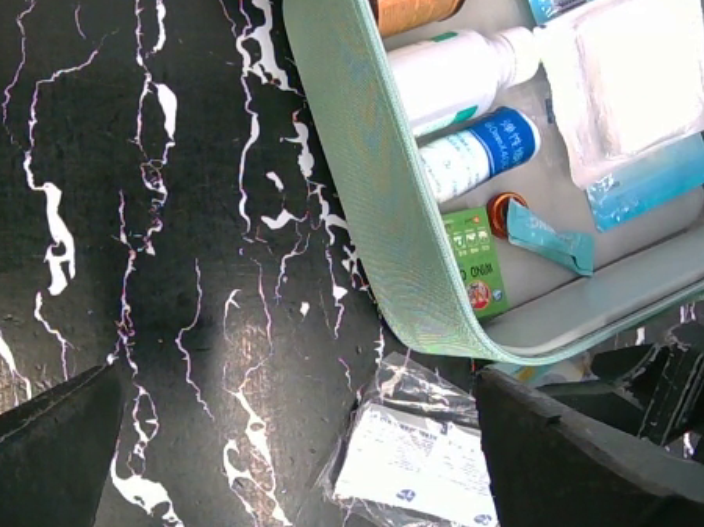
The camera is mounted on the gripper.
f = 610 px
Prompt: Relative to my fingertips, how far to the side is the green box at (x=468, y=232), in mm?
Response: That's 88 mm to the right.

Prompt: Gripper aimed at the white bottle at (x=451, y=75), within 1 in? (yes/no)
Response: No

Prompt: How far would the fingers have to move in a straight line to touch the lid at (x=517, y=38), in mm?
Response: Close to 248 mm.

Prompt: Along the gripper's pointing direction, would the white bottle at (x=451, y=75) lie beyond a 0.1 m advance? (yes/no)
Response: Yes

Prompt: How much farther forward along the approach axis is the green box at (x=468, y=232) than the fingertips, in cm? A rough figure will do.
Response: Close to 15 cm.

